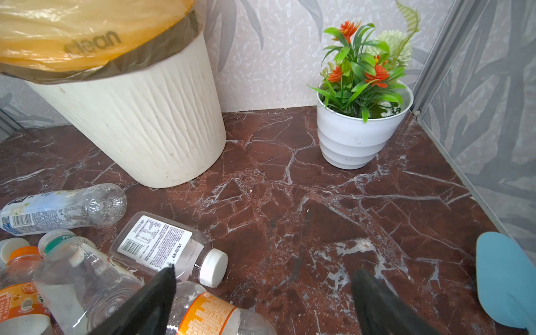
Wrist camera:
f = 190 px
### If you average the pixel positions of the white-capped bottle near (162,246) and the flowerpot near (354,145), is the result to the right or left of the flowerpot near (354,145)?
Left.

### If this picture were rotated 90 degrees clockwise, which of the orange-label bottle near (209,316) or the flowerpot near (354,145) would be further left?
The orange-label bottle.

### If I tell you to grab whichever is farther left in the image, which do you take, the flowerpot near (354,145) or the white-capped bottle near (162,246)?
The white-capped bottle.

### Would telling the robot to swing its gripper leftward in the camera frame send it away from it or toward it, with respect to the orange-label bottle near (209,316)?
Toward it.

